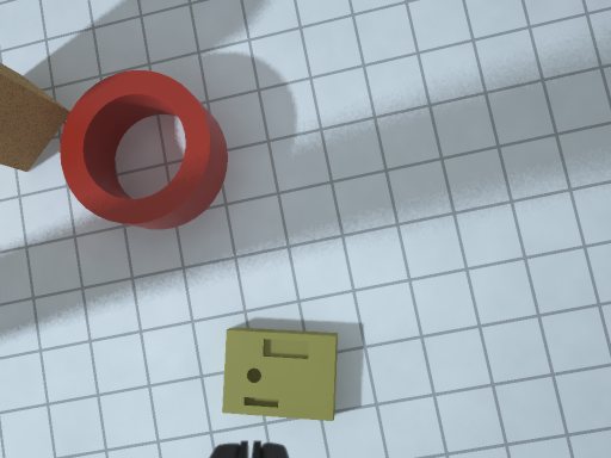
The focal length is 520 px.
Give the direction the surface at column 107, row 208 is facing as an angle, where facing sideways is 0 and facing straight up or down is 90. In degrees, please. 90
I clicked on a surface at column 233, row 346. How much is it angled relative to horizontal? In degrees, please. 0
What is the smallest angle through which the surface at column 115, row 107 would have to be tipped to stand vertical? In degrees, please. 0
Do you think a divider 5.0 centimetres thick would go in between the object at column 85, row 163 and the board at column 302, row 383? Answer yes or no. yes
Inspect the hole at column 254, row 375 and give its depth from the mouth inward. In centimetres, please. 0.9
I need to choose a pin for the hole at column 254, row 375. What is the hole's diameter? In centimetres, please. 1.1
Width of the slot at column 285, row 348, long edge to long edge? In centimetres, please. 1.2
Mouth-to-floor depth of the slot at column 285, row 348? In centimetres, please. 0.4
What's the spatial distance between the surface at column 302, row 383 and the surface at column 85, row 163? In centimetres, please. 22.1
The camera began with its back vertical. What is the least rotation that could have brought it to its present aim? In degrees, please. 82
